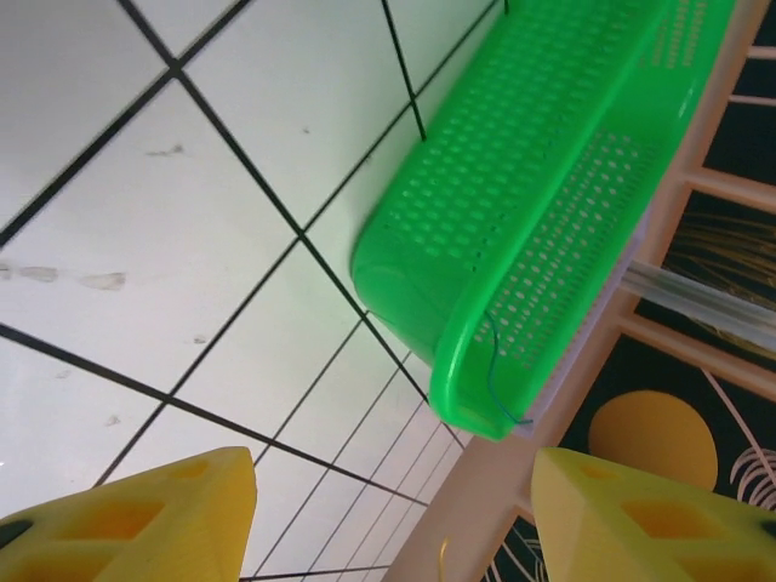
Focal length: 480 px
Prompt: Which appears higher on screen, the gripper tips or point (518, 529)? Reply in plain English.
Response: The gripper tips are higher in the photo.

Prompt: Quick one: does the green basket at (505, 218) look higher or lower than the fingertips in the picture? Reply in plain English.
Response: The green basket at (505, 218) is higher in the picture.

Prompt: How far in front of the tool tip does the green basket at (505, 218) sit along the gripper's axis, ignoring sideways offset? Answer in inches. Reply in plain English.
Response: To be level with the green basket at (505, 218), the gripper must still advance 5.6 inches.

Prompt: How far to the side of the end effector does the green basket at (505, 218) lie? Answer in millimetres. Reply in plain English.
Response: The off-center distance of the green basket at (505, 218) from the gripper centerline is 52 millimetres to the right.

